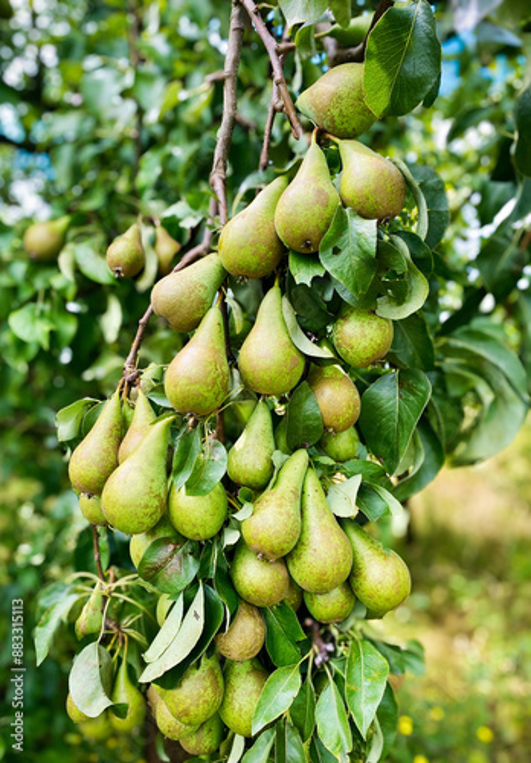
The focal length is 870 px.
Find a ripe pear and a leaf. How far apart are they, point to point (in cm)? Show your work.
Ripe pear: pixel (319, 544), depth ≈ 70.3 cm
Leaf: pixel (365, 682), depth ≈ 74.5 cm
Gap across the image ≈ 13.4 cm
Depth gap = 74.5 - 70.3 = 4.2 cm
Total distance = sqrt(gap across the image^2 + depth gap^2) = sqrt(13.4^2 + 4.2^2) = 14.0 cm
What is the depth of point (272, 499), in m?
0.70
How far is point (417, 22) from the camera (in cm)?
72.7
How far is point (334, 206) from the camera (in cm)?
71.3
